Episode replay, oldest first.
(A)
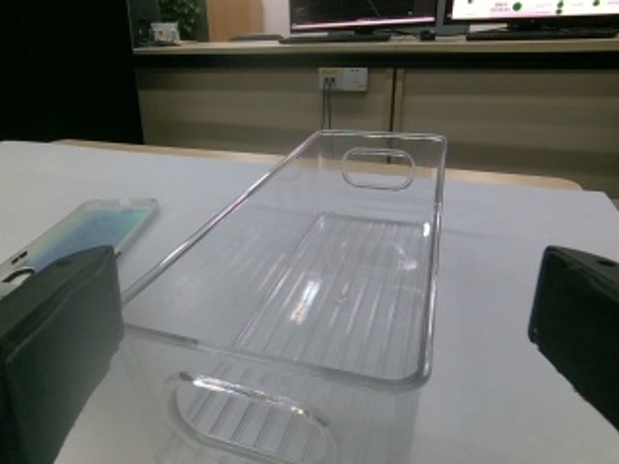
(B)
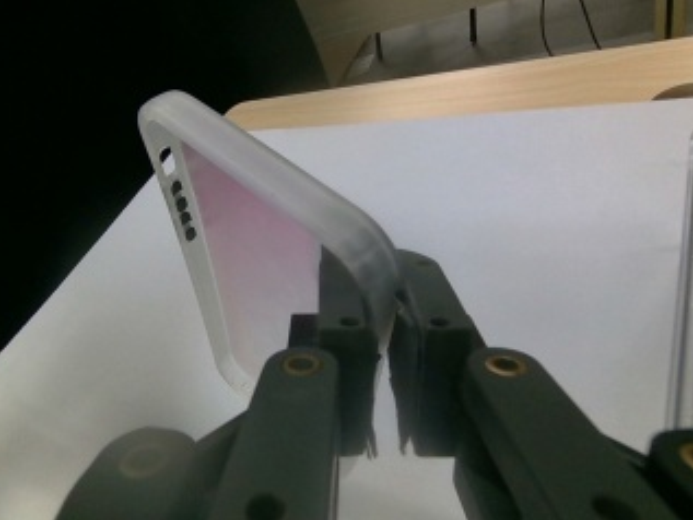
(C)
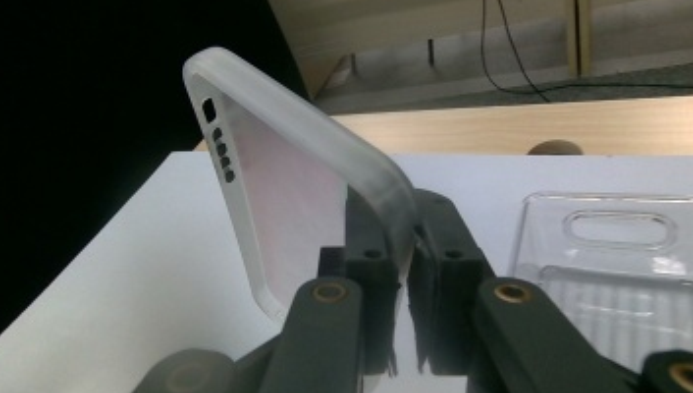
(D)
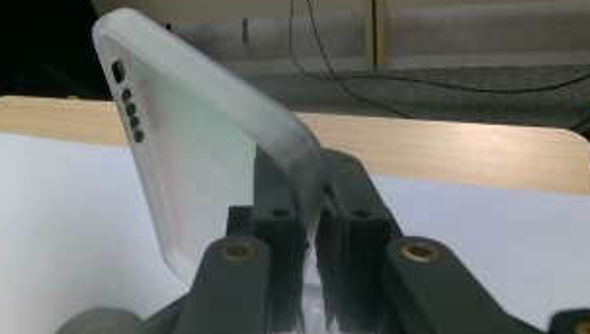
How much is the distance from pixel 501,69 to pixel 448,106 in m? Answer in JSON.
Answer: {"result_m": 0.279}
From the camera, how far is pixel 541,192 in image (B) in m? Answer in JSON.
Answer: {"result_m": 0.314}
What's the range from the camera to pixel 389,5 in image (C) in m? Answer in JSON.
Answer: {"result_m": 1.469}
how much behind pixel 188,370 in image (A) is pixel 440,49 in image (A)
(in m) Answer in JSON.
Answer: {"result_m": 1.205}
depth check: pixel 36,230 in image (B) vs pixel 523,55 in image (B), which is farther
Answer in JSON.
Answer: {"result": "pixel 523,55 in image (B)"}
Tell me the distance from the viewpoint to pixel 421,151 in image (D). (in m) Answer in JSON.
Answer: {"result_m": 0.434}
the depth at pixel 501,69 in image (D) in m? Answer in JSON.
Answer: {"result_m": 1.577}
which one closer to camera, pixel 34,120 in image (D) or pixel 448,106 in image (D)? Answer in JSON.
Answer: {"result": "pixel 34,120 in image (D)"}
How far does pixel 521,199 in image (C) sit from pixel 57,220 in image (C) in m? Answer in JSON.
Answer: {"result_m": 1.077}
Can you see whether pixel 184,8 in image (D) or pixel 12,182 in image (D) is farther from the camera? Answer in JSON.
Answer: {"result": "pixel 184,8 in image (D)"}
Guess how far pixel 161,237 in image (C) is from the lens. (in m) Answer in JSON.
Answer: {"result_m": 0.515}
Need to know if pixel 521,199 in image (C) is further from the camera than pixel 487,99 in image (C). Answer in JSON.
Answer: {"result": false}
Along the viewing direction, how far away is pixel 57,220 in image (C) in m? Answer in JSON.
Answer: {"result_m": 1.028}
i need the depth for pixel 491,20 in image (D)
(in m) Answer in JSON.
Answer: {"result_m": 1.750}
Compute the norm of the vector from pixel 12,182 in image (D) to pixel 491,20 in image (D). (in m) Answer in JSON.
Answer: {"result_m": 1.809}
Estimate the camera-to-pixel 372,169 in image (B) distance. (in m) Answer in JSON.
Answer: {"result_m": 0.406}
